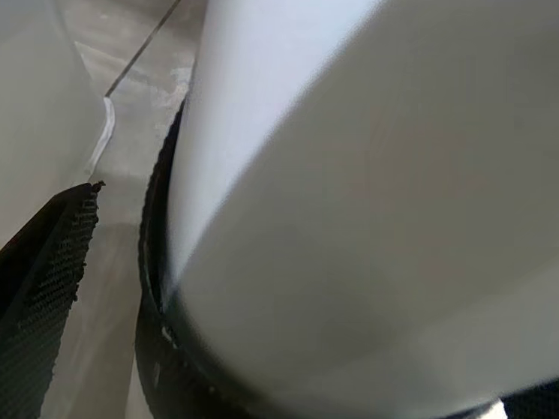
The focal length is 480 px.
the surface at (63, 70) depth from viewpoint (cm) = 21.3
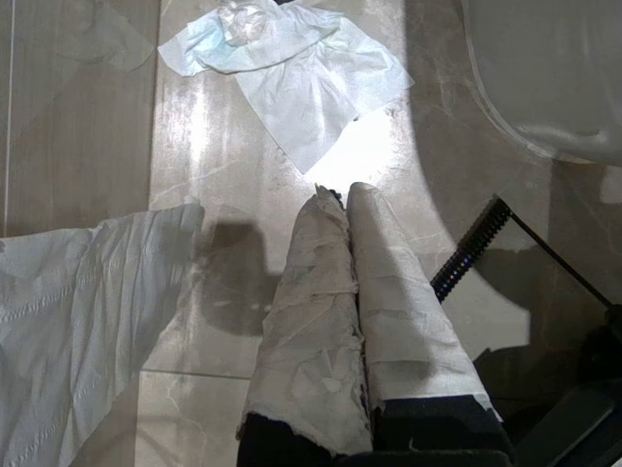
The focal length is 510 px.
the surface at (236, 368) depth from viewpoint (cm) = 59.6
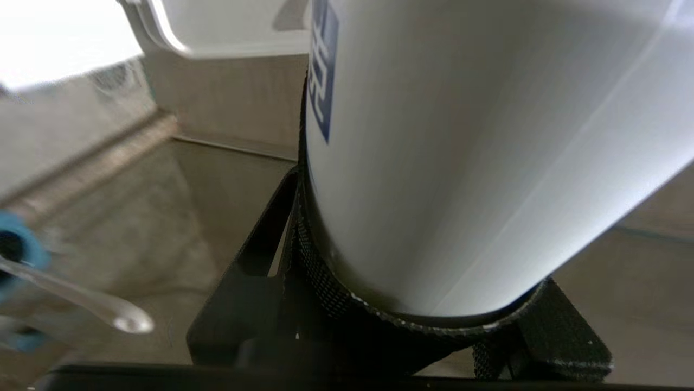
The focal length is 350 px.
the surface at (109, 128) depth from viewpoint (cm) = 73.9
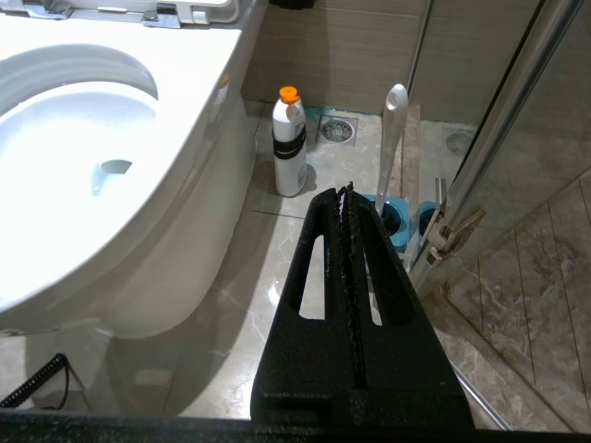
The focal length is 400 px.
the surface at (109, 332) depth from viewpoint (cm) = 74.7
